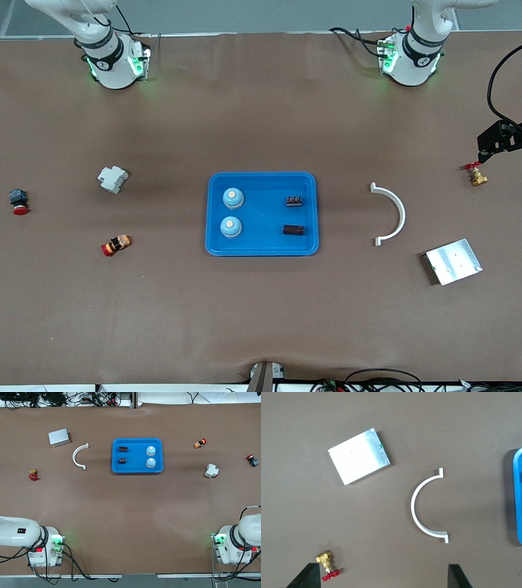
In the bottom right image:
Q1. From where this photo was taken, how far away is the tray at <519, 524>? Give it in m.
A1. Roughly 0.547 m.

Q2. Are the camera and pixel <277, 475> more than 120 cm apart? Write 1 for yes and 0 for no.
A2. 0

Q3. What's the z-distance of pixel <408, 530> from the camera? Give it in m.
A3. Roughly 0.599 m.

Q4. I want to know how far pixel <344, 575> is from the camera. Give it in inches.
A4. Roughly 24.5 in.

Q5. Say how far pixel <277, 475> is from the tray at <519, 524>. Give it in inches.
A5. Roughly 26.1 in.

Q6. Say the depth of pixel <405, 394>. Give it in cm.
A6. Roughly 57.0 cm.

